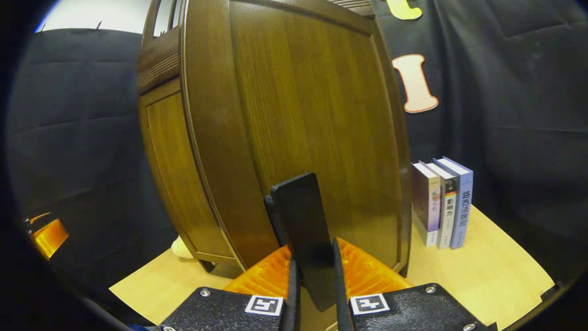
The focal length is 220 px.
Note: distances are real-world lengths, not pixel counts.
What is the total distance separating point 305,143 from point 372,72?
0.544 ft

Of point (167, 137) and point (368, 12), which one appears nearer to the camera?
point (368, 12)

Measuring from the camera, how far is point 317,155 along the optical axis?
0.187 m

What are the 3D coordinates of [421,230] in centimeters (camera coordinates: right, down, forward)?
(36.7, 22.9, 51.3)

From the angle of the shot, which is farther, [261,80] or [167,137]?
[167,137]

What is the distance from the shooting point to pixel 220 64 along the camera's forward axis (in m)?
0.119

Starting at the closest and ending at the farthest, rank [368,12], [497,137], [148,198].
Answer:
[368,12], [497,137], [148,198]

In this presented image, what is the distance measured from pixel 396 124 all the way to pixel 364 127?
0.086m

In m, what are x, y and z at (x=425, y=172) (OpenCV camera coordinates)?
(0.336, 0.027, 0.466)

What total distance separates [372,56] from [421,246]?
56.7cm

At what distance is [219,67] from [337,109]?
127 mm

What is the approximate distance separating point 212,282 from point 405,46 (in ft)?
4.353

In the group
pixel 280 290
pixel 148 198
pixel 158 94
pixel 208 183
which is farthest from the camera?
pixel 148 198

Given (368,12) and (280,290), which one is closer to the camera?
(280,290)

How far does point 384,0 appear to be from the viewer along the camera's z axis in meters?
0.716

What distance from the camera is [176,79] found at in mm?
361

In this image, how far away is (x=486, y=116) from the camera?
51.9cm

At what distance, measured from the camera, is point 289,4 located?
0.146m

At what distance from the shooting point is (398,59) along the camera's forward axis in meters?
0.803

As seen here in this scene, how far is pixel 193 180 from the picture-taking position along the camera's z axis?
1.377ft

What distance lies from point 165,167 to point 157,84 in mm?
217

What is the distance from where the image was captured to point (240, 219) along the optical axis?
0.135m

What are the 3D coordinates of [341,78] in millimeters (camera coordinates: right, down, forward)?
(51, -106, 205)
